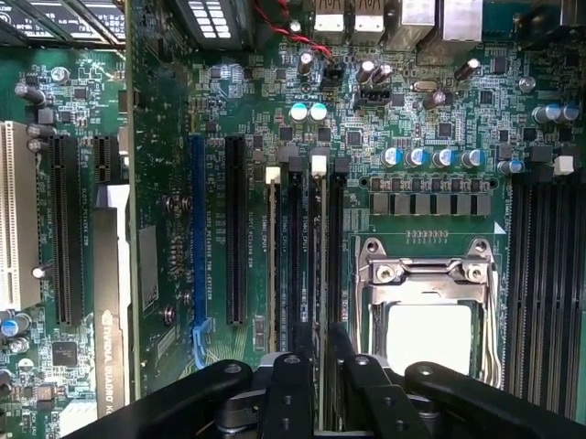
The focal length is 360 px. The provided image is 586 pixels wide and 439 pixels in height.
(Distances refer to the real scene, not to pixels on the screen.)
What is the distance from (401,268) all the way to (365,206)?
3.6 cm

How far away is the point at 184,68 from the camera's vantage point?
0.154 meters

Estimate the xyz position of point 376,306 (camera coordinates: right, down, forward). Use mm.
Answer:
(42, 41, 178)

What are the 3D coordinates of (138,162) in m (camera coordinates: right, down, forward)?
(-0.047, -0.019, 0.110)

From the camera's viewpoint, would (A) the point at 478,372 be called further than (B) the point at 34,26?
Yes

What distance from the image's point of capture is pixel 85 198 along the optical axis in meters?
0.176

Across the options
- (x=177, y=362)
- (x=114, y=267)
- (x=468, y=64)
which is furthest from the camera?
(x=468, y=64)

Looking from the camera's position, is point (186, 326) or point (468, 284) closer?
point (186, 326)

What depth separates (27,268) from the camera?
165mm

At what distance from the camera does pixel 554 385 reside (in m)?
0.188

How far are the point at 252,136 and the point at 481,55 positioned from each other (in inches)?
4.77

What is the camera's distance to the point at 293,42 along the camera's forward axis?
17.3 centimetres

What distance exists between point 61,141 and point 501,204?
0.216 metres

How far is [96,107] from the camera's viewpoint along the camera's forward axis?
173 mm

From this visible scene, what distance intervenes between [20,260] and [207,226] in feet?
0.278

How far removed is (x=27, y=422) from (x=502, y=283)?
0.252 m

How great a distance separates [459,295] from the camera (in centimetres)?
17.9

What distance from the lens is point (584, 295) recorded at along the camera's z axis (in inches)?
7.35

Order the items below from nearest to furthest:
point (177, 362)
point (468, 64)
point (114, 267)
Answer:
1. point (114, 267)
2. point (177, 362)
3. point (468, 64)

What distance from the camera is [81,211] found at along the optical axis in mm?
175

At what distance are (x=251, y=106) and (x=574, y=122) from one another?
16.5cm

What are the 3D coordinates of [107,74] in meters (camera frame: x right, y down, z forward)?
(-0.089, -0.072, 0.172)
